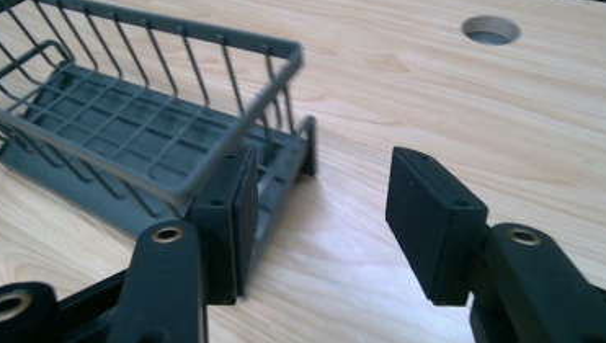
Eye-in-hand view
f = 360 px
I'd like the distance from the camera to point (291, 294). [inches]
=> ~7.7 inches
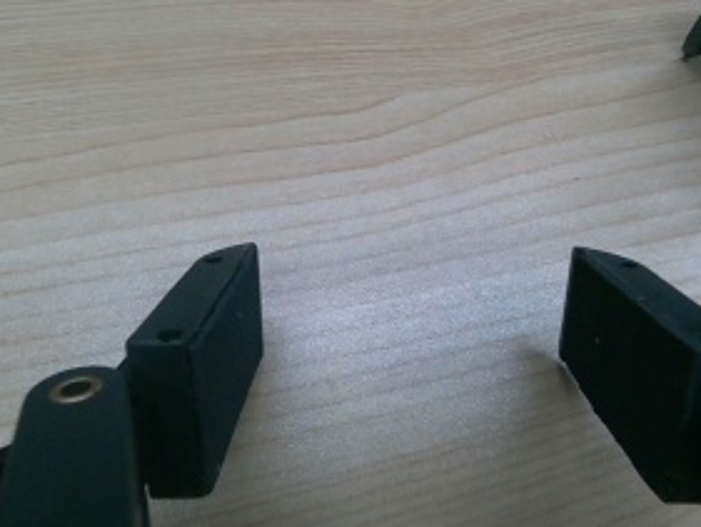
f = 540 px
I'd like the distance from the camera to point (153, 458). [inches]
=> ~2.7 inches
